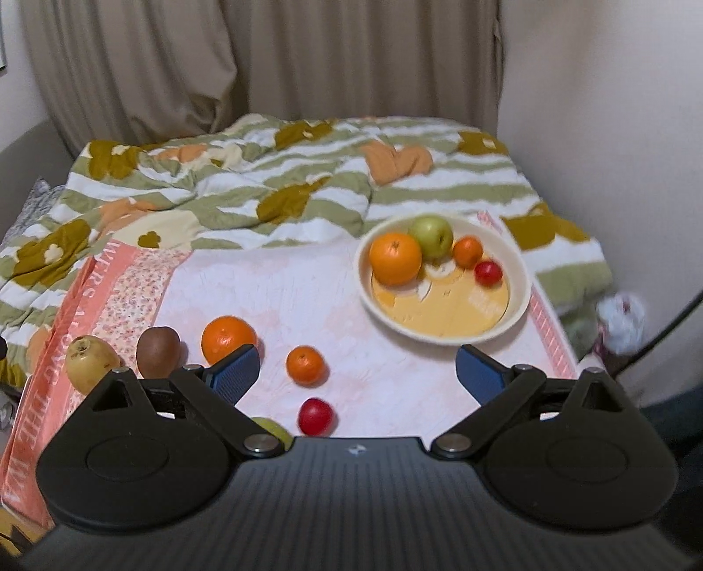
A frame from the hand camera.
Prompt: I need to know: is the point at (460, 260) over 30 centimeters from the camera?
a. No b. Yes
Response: b.

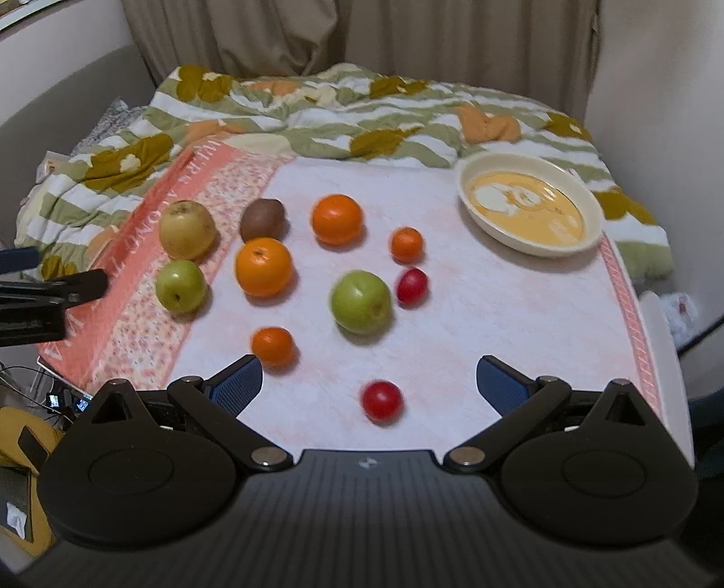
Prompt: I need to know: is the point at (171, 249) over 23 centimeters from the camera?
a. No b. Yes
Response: b.

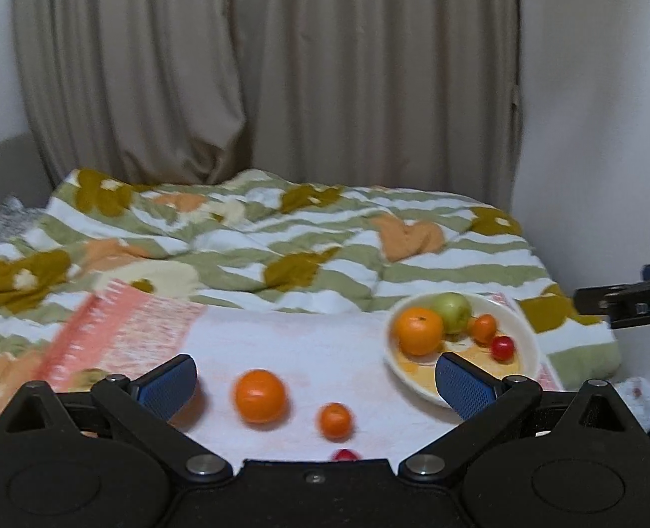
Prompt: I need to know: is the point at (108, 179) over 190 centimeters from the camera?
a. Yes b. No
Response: b.

